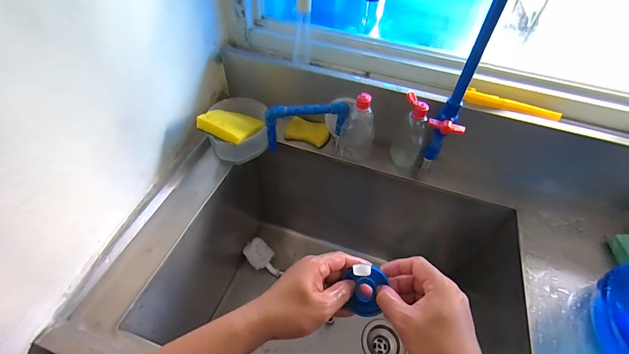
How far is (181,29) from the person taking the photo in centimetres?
59.1

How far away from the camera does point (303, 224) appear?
44.17 inches

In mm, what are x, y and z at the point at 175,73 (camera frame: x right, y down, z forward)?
(-270, -200, 604)

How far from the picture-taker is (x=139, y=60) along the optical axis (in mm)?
513

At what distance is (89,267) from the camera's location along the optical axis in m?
0.500

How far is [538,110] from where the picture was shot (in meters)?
0.623

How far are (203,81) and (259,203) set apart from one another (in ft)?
1.307

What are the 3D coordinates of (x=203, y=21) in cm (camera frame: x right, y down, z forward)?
(-23.1, -32.4, 64.8)

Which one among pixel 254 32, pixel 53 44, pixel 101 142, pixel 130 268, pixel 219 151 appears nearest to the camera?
pixel 53 44

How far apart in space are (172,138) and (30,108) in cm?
29.1

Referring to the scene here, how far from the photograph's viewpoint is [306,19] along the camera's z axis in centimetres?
66.8

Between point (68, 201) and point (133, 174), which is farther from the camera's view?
point (133, 174)

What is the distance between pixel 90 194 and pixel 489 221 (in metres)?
0.821

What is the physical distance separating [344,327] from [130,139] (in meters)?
0.686

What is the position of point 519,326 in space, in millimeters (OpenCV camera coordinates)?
(345, 250, 523)

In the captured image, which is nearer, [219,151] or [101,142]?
[101,142]

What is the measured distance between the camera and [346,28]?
0.840 m

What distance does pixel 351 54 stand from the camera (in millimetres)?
728

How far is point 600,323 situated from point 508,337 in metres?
0.139

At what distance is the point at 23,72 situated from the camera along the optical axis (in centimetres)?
34.0

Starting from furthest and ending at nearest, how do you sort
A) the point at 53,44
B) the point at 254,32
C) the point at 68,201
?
the point at 254,32, the point at 68,201, the point at 53,44

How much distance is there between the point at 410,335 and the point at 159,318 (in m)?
0.466

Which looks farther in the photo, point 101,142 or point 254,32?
point 254,32
